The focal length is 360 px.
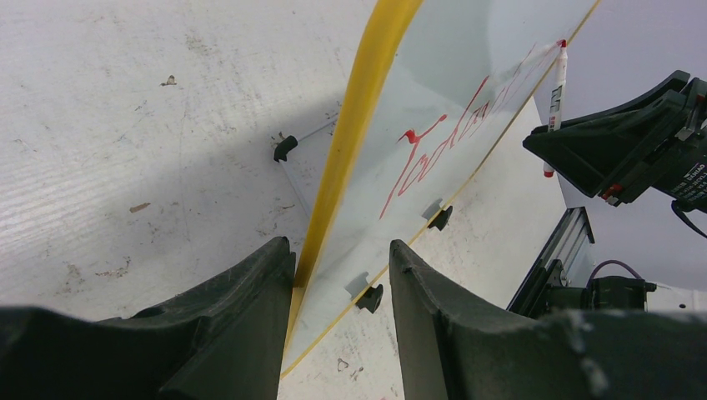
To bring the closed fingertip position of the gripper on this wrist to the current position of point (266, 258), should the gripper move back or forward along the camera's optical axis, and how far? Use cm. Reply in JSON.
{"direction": "back", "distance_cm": 3.5}

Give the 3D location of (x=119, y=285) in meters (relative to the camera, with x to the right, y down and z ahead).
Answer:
(-0.144, 0.050, 0.222)

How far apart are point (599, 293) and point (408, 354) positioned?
57.3 centimetres

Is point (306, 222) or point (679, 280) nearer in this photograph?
point (306, 222)

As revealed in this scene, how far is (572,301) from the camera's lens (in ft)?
1.862

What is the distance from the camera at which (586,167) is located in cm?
32.3

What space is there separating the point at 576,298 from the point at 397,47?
0.628 metres

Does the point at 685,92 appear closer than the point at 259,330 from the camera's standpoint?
No

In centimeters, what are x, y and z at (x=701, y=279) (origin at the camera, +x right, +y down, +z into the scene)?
(70.3, 15.1, 71.7)

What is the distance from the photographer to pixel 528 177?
64.4 cm

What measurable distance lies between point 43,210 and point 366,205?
0.627 ft

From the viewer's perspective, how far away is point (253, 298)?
0.092 m

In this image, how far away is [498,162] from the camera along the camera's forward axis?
0.573 metres

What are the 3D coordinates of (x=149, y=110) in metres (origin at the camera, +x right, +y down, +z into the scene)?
(-0.139, -0.065, 0.247)

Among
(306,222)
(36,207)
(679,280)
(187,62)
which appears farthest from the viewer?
(679,280)

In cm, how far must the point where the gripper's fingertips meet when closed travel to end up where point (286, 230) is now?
16.4

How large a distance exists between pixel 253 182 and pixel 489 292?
38.0 cm

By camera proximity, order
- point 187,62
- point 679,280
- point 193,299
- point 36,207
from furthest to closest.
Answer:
point 679,280 → point 187,62 → point 36,207 → point 193,299

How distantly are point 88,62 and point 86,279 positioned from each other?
0.444 feet

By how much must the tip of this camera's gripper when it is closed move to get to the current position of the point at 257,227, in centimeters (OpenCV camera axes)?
(-7.0, 0.1, 13.9)

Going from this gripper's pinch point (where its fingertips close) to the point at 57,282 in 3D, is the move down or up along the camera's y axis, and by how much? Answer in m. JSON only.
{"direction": "down", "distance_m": 0.027}

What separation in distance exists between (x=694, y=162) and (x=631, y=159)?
0.123 feet

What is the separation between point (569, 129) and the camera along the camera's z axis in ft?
1.054

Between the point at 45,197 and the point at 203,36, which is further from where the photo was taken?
the point at 203,36

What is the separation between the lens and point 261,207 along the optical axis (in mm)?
293

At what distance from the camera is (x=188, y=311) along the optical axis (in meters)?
0.074

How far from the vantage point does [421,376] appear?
0.078 m
